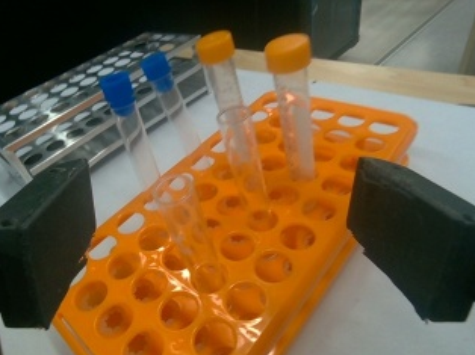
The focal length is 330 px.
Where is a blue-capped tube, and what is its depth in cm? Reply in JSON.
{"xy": [117, 86], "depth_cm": 16.6}
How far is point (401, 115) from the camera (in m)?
0.226
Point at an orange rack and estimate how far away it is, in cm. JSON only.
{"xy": [135, 314], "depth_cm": 15.7}
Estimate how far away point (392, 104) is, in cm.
32.2
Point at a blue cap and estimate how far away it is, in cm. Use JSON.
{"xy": [155, 64], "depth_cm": 18.6}
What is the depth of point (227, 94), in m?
0.198
